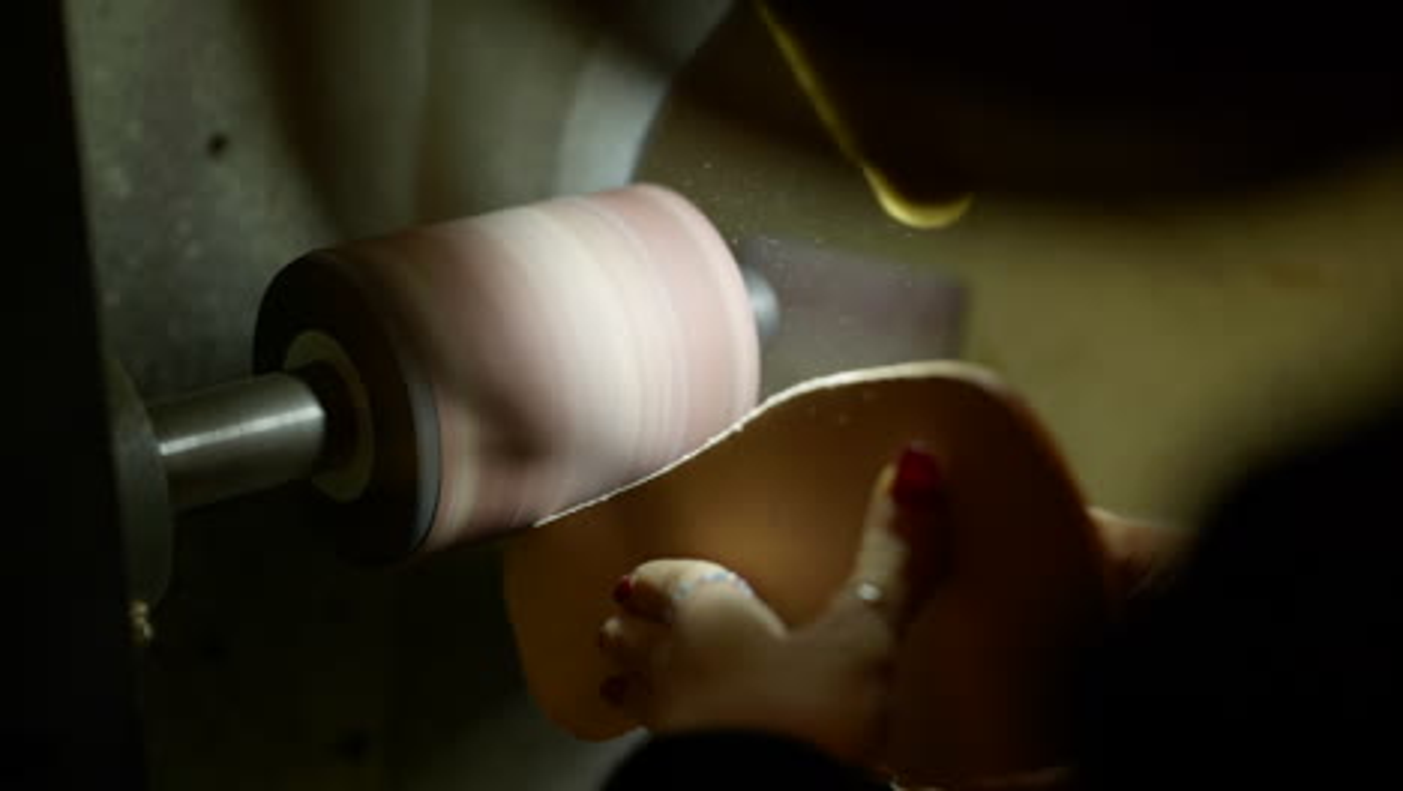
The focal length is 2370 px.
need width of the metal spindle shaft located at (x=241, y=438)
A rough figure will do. 4 cm.
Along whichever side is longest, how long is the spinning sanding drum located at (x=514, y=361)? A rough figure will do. 15 cm.
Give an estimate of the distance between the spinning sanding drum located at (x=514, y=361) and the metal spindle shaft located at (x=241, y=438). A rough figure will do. 10 cm.
